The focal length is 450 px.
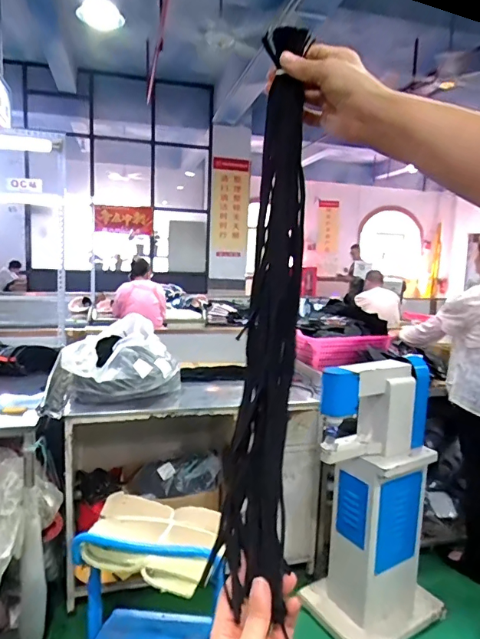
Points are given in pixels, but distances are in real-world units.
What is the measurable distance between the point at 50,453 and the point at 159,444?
67.4 cm

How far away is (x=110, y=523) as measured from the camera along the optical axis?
49.24 inches

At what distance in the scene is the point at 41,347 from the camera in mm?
2021

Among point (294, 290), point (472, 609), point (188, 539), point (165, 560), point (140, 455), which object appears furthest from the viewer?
point (140, 455)

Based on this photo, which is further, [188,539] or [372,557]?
[372,557]

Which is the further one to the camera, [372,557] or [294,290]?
[372,557]

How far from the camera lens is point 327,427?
4.956ft

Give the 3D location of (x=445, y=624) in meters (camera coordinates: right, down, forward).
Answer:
(0.761, 1.131, 1.656)

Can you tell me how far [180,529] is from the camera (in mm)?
1258

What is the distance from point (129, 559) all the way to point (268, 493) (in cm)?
84.8

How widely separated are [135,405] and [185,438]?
1.640ft

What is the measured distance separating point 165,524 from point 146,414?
433 millimetres

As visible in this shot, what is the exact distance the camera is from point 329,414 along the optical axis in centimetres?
148.8

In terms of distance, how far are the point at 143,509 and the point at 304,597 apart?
2.680ft

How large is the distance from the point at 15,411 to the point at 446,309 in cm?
170.0

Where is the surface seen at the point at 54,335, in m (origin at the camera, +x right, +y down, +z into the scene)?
(-0.872, 0.078, 2.103)

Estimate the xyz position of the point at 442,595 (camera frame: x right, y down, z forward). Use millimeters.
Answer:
(802, 1094, 1767)

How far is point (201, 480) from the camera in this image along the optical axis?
1897 millimetres

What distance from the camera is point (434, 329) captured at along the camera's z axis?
1.94 meters

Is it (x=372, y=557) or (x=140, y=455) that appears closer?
(x=372, y=557)

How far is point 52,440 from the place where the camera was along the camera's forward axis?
1535 mm

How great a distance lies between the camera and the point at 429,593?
1.75 m

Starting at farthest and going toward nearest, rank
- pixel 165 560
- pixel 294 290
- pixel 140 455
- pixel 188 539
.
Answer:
pixel 140 455 > pixel 188 539 > pixel 165 560 > pixel 294 290
